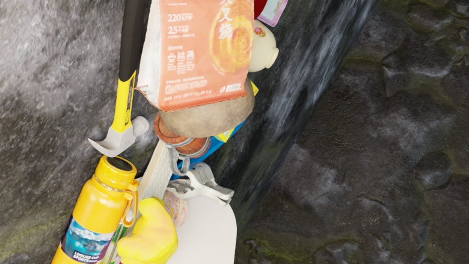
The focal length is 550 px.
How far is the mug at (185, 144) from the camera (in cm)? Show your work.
Edges: (153, 121), (208, 148)
True span ≈ 11.2 cm
Span in the image = sqrt((208 - 153)^2 + (148 - 121)^2) = 61 px
Distance from the camera = focal length * true span / span in the image = 550 * 11.2 / 61 = 101.0 cm
